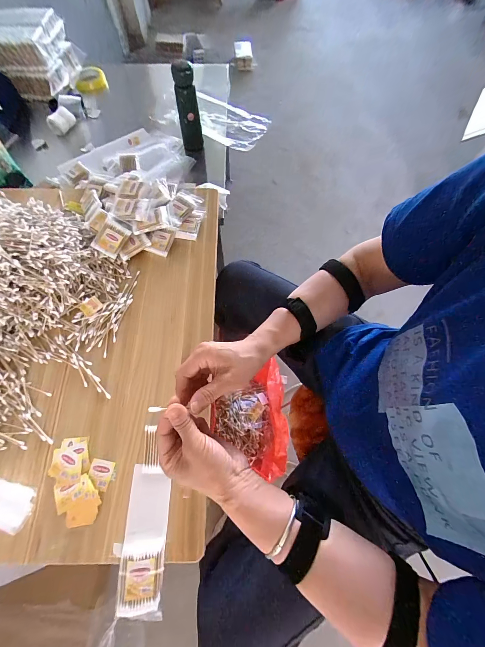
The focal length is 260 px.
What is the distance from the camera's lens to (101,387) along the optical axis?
51.4cm

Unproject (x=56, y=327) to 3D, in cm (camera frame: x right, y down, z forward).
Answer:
(-39.8, 0.9, 55.9)

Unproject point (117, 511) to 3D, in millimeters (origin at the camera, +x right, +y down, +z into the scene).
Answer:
(-209, 314, 438)

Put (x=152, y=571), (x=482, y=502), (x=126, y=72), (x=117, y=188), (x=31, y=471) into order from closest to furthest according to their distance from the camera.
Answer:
(x=482, y=502)
(x=152, y=571)
(x=31, y=471)
(x=117, y=188)
(x=126, y=72)

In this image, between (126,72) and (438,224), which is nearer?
(438,224)

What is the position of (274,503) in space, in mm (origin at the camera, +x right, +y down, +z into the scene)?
(34, 192, 279)

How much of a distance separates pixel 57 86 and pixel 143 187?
2.434 feet

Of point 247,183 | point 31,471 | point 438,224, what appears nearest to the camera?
point 438,224

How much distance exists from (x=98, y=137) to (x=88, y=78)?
0.340 m

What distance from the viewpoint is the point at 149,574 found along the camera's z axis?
1.319ft

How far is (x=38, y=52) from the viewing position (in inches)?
34.63

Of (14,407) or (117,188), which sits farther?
(117,188)

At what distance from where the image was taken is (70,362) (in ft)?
1.755

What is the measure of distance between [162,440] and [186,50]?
8.769ft

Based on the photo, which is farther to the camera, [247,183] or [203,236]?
[247,183]

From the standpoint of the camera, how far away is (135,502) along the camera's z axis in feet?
1.448

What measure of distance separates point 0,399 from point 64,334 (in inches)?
6.26

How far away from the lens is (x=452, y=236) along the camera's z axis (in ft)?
0.993

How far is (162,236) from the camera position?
2.108ft

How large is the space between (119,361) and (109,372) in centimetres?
2.8

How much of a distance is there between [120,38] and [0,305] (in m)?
2.487

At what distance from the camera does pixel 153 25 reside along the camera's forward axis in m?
1.726

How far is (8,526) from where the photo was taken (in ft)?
1.356
